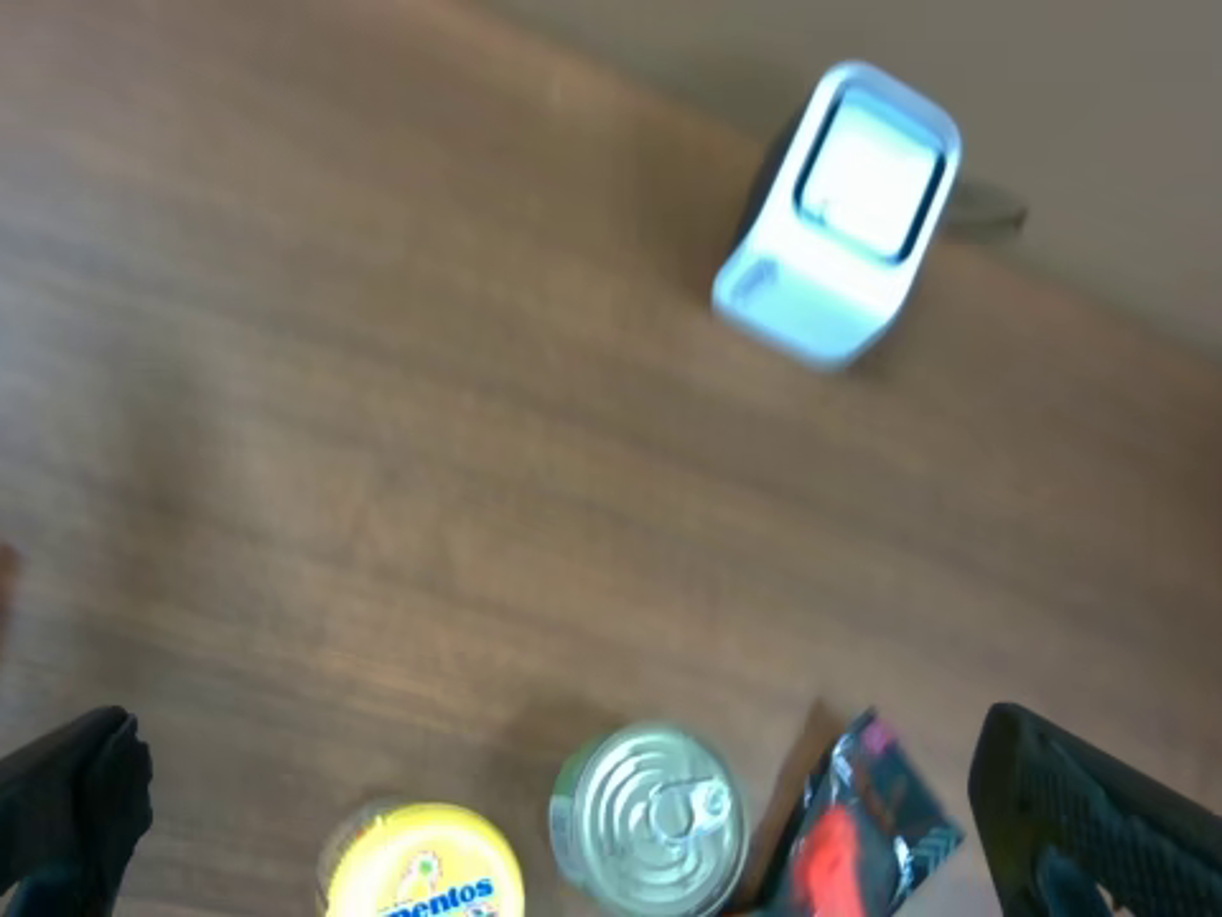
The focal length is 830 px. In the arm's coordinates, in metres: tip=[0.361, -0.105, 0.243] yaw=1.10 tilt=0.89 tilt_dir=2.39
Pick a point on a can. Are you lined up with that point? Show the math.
Can: at (647, 818)
Where the gripper would land if lowered vertically: (343, 780)
Offset right in the picture ≈ 0.115 m
Offset up in the picture ≈ -0.013 m
Picture right, in the arm's axes = (cos(yaw), sin(yaw)) = (cos(1.10), sin(1.10)) = (0.454, 0.891)
Picture up, in the arm's axes = (-sin(yaw), cos(yaw)) = (-0.891, 0.454)
Move = offset right × picture right + offset up × picture up = 0.115 × (0.454, 0.891) + (-0.013) × (-0.891, 0.454) = (0.064, 0.097) m
New position = tip + move = (0.361, -0.105) + (0.064, 0.097) = (0.425, -0.008) m
Length of the move = √(0.064² + 0.097²) = 0.116 m
Lined up (within 0.02 m)? 0.116 ≥ 0.02, so no
